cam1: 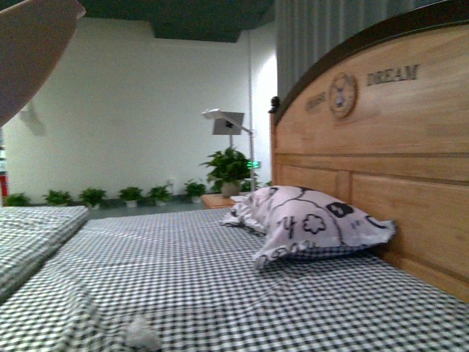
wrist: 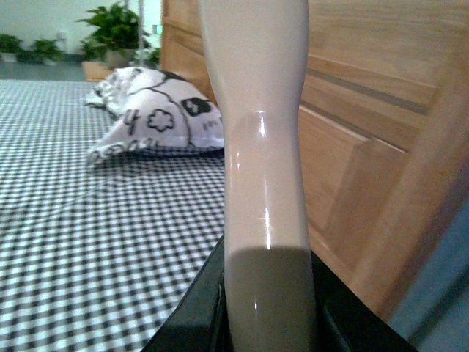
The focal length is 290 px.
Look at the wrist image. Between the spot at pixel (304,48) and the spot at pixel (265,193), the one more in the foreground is the spot at pixel (265,193).
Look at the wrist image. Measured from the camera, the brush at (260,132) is 86 mm away.
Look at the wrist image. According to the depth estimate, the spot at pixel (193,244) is 548 mm from the camera.
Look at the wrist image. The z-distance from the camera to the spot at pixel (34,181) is 671 mm.
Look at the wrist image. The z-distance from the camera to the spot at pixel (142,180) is 732 mm.
